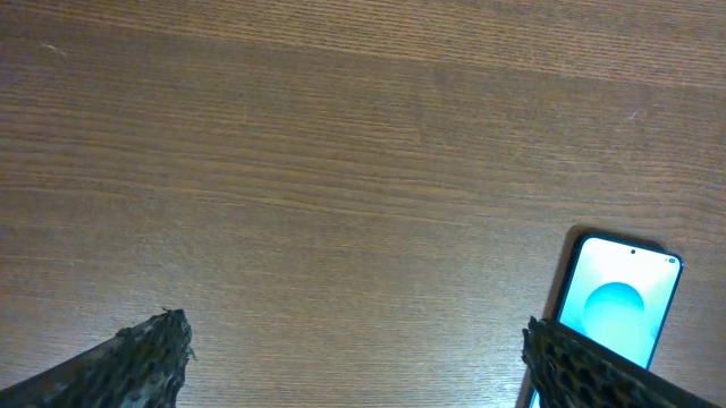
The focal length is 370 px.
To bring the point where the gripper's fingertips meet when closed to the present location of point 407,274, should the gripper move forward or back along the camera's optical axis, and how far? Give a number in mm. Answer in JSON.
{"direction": "forward", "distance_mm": 161}

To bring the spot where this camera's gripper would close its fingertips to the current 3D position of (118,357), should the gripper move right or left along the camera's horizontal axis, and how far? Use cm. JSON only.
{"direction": "left", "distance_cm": 4.6}

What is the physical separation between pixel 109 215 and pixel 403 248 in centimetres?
19.7

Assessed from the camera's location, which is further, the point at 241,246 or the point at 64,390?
the point at 241,246

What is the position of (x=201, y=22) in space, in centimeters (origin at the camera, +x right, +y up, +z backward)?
(-10.3, 11.6, -23.1)

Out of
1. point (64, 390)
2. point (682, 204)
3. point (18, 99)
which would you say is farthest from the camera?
point (682, 204)

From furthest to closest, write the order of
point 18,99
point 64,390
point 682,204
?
point 682,204
point 18,99
point 64,390

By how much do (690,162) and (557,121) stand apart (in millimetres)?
103

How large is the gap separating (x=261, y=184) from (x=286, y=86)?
0.066 m

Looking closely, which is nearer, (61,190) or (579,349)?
(579,349)

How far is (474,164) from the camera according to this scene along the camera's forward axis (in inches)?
9.87

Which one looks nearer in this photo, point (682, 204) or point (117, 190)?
point (117, 190)

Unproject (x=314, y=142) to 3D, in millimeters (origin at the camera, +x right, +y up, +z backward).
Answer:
(-32, 41, -243)

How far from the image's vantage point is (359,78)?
0.240 meters

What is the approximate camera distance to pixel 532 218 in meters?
0.257

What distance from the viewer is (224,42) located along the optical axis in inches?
9.19

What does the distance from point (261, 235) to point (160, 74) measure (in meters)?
0.121

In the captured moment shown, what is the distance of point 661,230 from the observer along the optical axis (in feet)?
0.863

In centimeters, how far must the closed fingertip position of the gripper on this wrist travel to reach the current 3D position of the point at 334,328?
17.2

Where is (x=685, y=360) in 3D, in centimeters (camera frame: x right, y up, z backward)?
(24.3, -11.8, -27.5)

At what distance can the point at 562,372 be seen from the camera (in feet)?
0.269

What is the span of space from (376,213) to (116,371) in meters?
0.191

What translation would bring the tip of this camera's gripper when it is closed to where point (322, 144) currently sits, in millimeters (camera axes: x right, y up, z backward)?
(-26, 73, -149)

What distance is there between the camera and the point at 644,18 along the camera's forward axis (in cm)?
24.6

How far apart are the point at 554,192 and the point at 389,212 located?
4.57 inches

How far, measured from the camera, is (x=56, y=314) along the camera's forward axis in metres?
0.246

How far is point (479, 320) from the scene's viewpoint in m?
0.263
